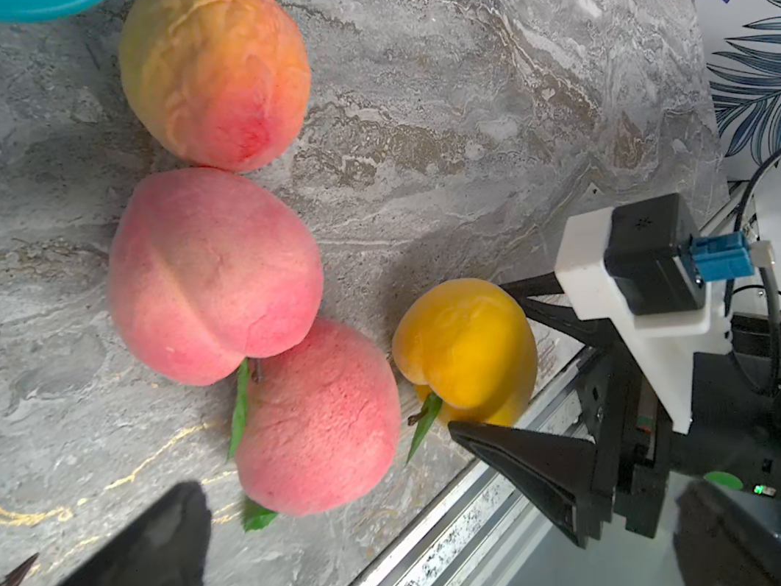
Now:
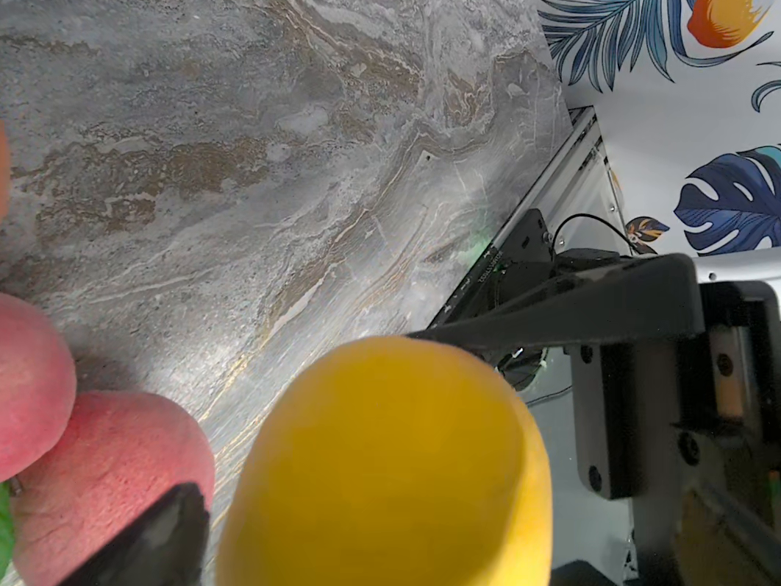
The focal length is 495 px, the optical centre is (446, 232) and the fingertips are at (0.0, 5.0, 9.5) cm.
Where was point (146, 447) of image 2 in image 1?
[362, 371]
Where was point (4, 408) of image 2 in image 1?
[289, 287]
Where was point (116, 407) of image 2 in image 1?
[339, 330]
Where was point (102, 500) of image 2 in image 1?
[326, 406]
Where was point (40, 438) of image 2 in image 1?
[299, 326]
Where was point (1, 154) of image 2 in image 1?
[310, 83]
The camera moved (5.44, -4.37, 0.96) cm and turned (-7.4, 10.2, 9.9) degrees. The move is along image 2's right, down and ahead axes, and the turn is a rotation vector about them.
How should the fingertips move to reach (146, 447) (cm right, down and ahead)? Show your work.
Match in image 1: (362, 371)
Lens distortion: small
With the camera's turn undone = (362, 371) rotated by (7.4, -10.2, -9.9) degrees = (292, 329)
Disparity in x = 292 - 146 = 146 px
Pixels from centre = 292 - 446 = -154 px
Depth = (focal length × move right - pixels from centre × move ahead) / disparity = (495 × 5.44 - (-154) × 0.96) / 146 = (2692.8 - (-147.84)) / 146 = 2840.64 / 146 = 19.5 cm
Right of the camera ≈ -11.8 cm
Down from the camera ≈ 8.0 cm
Offset = (right, down, depth) - fingertips = (-11.8, 8.0, 19.5) - (0.0, 5.0, 9.5) = (-11.8, 3.0, 10.0) cm
Between the fingers? no
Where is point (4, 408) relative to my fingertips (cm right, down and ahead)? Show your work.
Match in image 1: (289, 287)
Lens distortion: small
With the camera's turn undone = (289, 287) rotated by (7.4, -10.2, -9.9) degrees = (195, 260)
Disparity in x = 195 - 4 = 191 px
Pixels from centre = 195 - 446 = -251 px
Depth = (focal length × move right - pixels from centre × move ahead) / disparity = (495 × 5.44 - (-251) × 0.96) / 191 = (2692.8 - (-240.96)) / 191 = 2933.76 / 191 = 15.4 cm
Right of the camera ≈ -13.8 cm
Down from the camera ≈ 5.2 cm
Offset = (right, down, depth) - fingertips = (-13.8, 5.2, 15.4) - (0.0, 5.0, 9.5) = (-13.8, 0.2, 5.9) cm
Between the fingers? no
